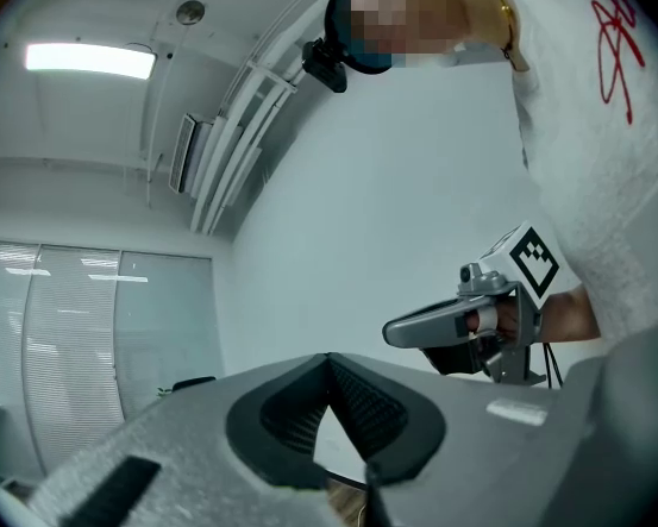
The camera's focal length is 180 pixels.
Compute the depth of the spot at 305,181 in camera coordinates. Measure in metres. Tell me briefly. The camera is separated from the spot at 305,181 by 1.39m.
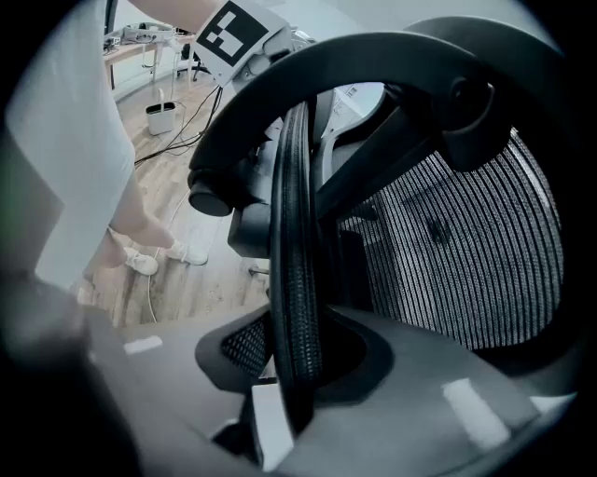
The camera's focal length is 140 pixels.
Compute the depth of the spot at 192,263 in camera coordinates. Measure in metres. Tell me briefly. The camera is separated from the spot at 192,263 by 0.76m.
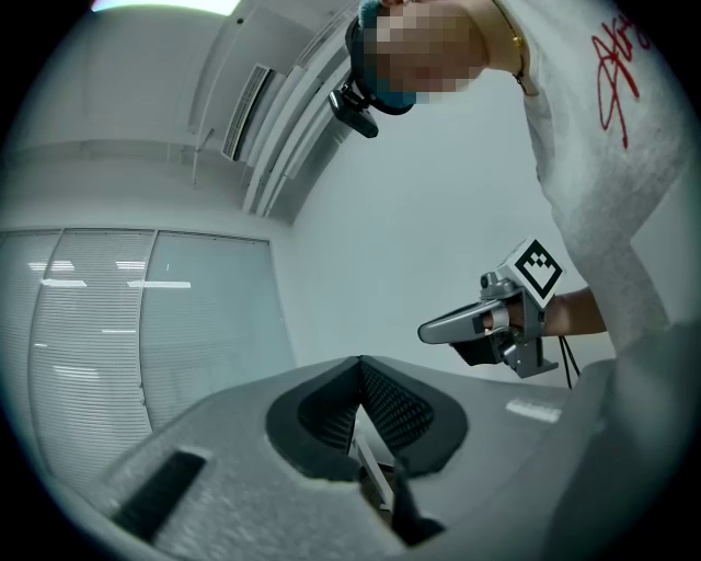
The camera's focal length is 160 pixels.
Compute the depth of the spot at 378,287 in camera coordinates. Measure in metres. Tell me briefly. The camera is separated from the spot at 378,287 by 1.02m.
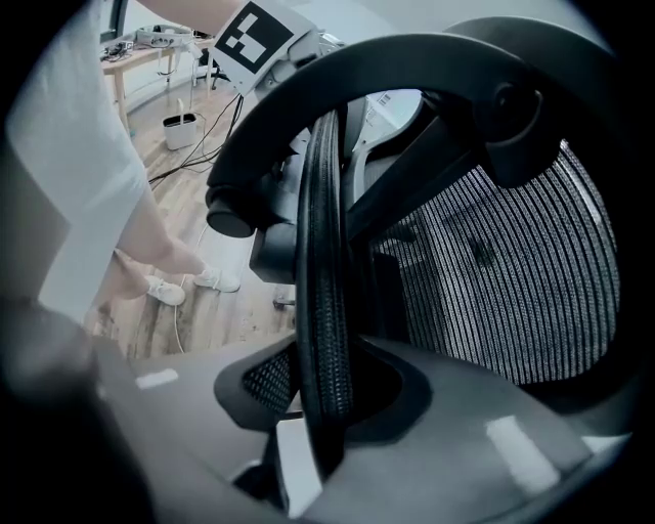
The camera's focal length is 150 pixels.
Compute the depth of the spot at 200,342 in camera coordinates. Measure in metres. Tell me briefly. The camera is separated from the spot at 200,342 by 0.63m.
